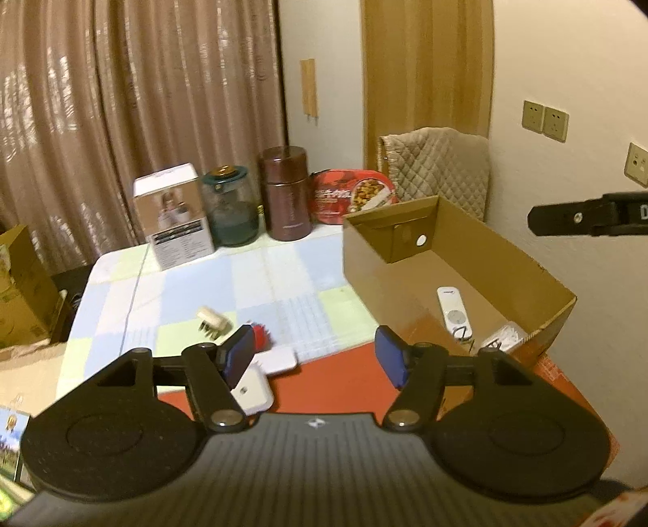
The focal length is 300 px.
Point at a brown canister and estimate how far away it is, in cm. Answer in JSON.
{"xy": [289, 194], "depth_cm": 62.3}
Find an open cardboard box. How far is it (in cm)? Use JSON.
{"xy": [486, 259], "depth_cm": 46.4}
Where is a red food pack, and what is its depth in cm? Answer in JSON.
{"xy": [352, 194], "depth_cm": 68.8}
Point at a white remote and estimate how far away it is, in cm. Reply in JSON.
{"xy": [454, 313], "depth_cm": 45.0}
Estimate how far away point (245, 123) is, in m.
1.364
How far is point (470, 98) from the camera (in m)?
0.770
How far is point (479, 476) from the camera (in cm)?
3.8
